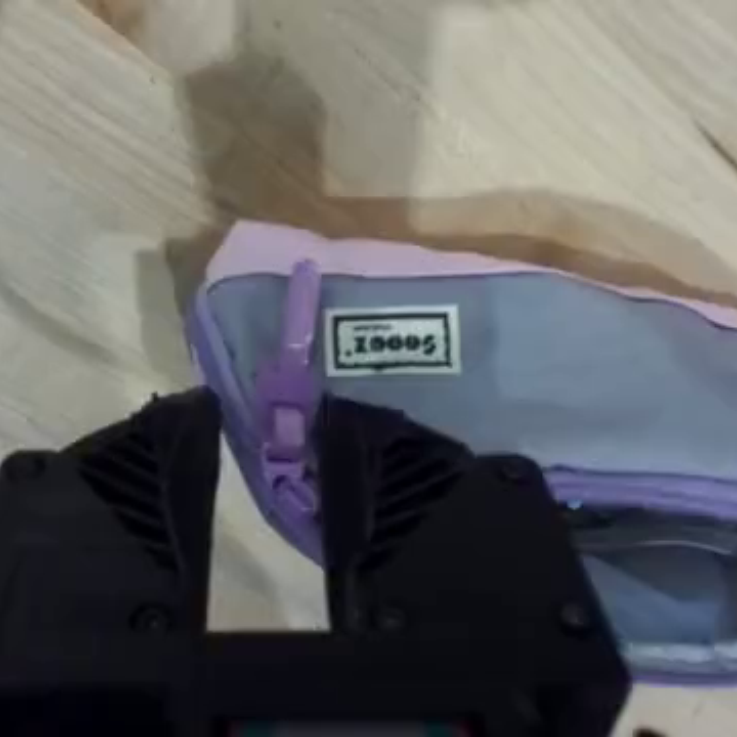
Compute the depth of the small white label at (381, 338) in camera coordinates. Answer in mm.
219
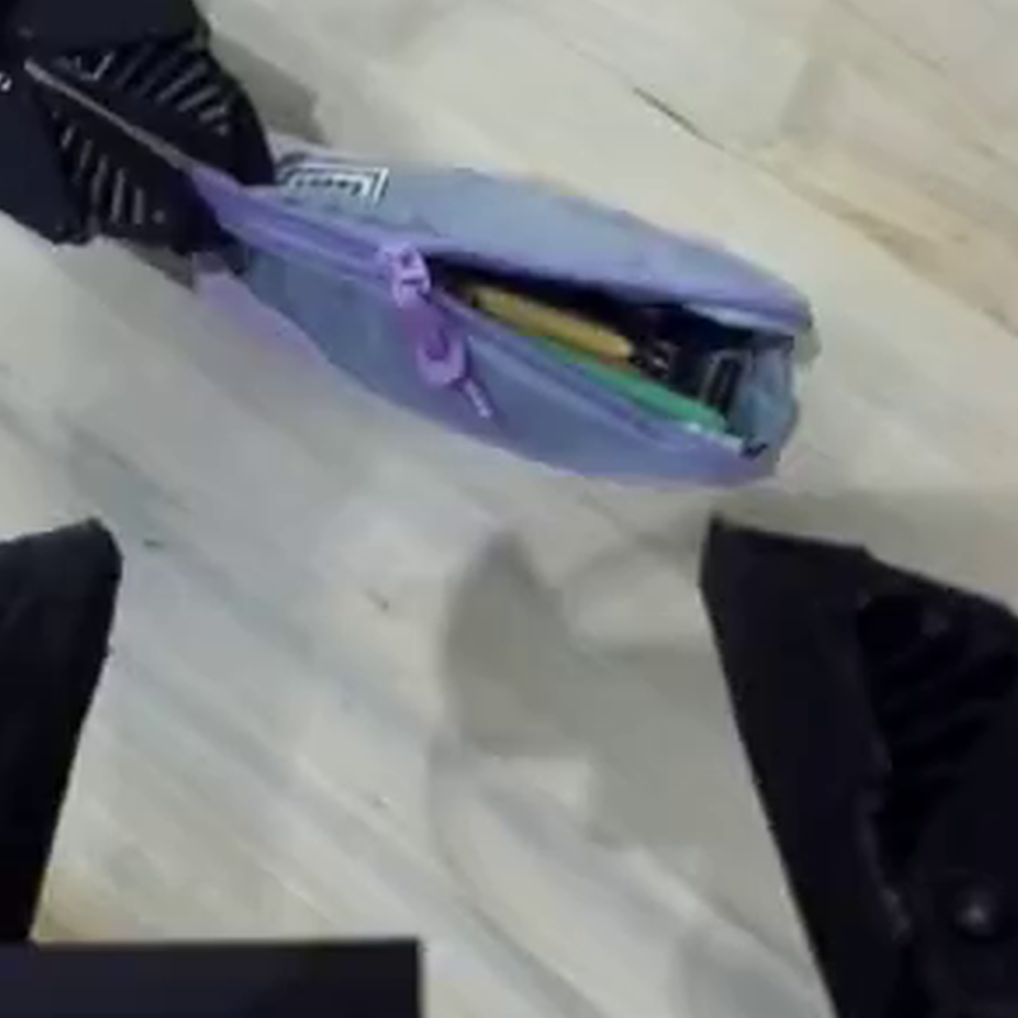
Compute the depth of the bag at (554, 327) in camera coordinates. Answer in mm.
397
